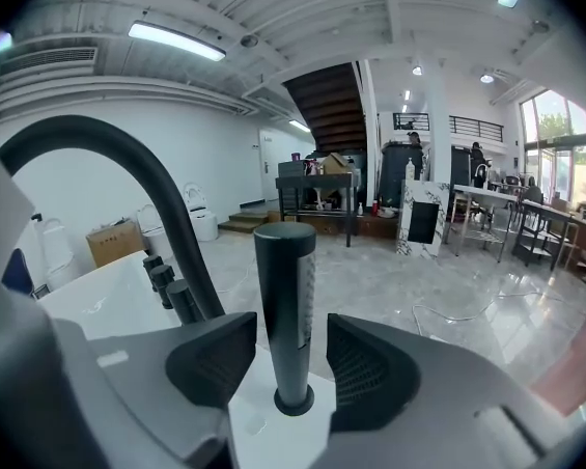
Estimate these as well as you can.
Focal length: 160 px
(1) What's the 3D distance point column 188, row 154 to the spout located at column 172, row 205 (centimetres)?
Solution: Approximately 325.1 centimetres
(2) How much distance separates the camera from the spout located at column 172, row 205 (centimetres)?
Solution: Approximately 10.8 centimetres
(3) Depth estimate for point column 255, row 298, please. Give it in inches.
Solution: Approximately 44.5 inches
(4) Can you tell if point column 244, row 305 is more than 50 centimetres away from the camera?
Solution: Yep
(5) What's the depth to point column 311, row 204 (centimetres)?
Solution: Approximately 256.3 centimetres
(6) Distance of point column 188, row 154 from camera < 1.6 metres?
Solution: Nope
